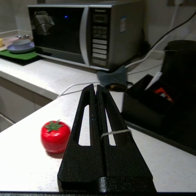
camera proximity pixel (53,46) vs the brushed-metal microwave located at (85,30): The brushed-metal microwave located at (85,30)
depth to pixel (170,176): 38.8 cm
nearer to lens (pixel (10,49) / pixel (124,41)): Pixel (124,41)
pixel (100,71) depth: 79.2 cm
